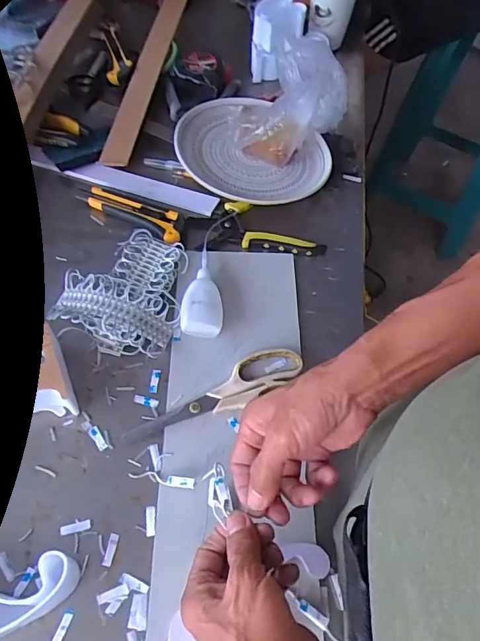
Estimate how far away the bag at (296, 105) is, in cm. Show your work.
Opposite edges: (325, 36), (251, 158)
Physical size: about 19.5 cm
Size in pixels = sqrt((325 - 251)^2 + (158 - 36)^2) = 143 px
Focal length: about 480 px
Distance from the camera = focal length * physical size / size in pixels = 480 * 19.5 / 143 = 65.5 cm
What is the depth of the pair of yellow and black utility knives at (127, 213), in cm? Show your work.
Opposite edges: (89, 189), (180, 231)
Physical size: about 12.6 cm
Size in pixels = sqrt((180 - 89)^2 + (231 - 189)^2) = 100 px
Distance from the camera = focal length * physical size / size in pixels = 480 * 12.6 / 100 = 60.5 cm
